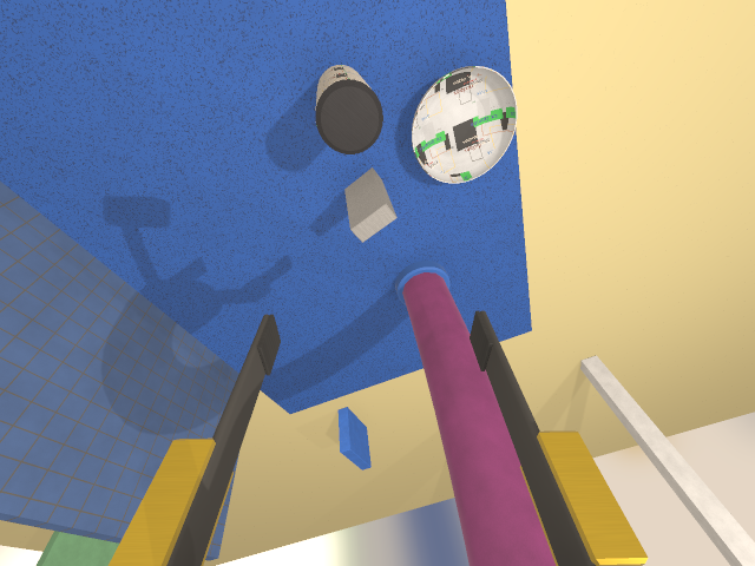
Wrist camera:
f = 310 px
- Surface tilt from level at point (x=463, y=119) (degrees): 0
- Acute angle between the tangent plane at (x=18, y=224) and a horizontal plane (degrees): 90
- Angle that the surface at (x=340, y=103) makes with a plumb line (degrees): 90
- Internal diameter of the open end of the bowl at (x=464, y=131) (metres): 0.120
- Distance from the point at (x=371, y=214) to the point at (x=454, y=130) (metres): 0.165
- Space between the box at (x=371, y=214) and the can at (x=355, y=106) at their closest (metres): 0.062
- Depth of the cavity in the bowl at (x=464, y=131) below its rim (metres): 0.027
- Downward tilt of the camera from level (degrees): 50
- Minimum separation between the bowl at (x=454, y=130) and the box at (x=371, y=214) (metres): 0.049
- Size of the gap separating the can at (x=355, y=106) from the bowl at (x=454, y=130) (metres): 0.053
